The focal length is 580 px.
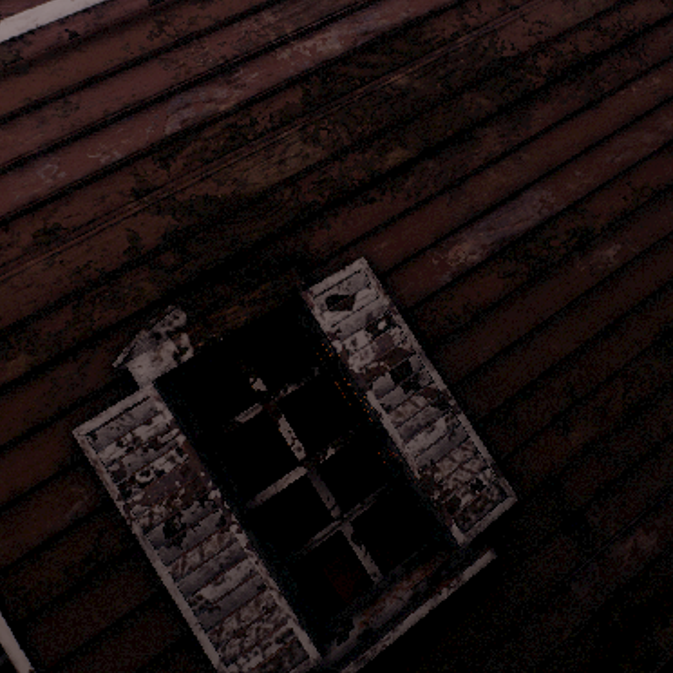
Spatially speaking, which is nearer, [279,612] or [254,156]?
[279,612]

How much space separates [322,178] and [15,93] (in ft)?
4.78

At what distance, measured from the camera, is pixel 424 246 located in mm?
2881

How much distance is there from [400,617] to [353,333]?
1.24 meters

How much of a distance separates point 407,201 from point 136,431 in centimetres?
167

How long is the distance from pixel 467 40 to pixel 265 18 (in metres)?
1.10

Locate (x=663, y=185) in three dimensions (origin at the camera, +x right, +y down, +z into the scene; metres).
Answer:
(1.85, -0.86, 3.17)

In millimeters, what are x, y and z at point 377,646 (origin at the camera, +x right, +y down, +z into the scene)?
(175, 1281, 2472)

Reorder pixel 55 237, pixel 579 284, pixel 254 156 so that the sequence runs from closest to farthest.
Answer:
pixel 55 237 → pixel 254 156 → pixel 579 284

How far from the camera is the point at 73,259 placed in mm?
2599

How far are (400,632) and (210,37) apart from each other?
2910mm

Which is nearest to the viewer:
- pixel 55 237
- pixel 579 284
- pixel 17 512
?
pixel 17 512

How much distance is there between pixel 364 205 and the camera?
2.87 meters

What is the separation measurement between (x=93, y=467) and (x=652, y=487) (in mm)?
2674

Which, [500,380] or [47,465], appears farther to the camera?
[500,380]

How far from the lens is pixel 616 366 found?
9.77 ft

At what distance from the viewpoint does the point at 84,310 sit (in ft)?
8.51

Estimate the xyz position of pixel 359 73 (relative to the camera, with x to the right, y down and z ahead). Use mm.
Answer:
(123, -1386, 2965)

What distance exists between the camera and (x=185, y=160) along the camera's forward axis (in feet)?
9.04

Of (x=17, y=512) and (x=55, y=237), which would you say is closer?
(x=17, y=512)

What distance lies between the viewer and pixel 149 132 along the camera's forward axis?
2733mm

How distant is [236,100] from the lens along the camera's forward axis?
2817 mm

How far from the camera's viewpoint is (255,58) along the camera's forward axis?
9.44 ft
